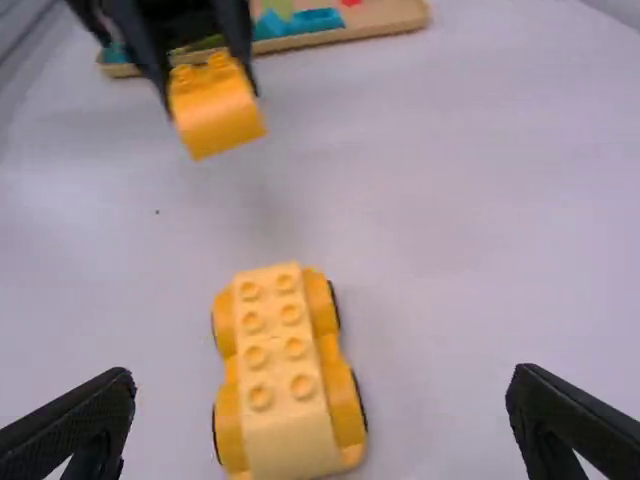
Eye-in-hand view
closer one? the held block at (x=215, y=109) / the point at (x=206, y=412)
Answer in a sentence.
Of the held block at (x=215, y=109) and the point at (x=206, y=412), the lower depth value goes to the held block at (x=215, y=109).
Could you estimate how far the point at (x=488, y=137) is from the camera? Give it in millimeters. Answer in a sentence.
The camera is separated from the point at (x=488, y=137) by 298 millimeters.
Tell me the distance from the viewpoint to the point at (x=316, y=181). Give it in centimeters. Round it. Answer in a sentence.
The distance from the camera to the point at (x=316, y=181) is 28 centimeters.
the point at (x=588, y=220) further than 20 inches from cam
no
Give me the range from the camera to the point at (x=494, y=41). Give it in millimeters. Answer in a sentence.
The range from the camera to the point at (x=494, y=41) is 403 millimeters.
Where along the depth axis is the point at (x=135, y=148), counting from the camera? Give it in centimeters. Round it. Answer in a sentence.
The range from the camera to the point at (x=135, y=148) is 33 centimeters.
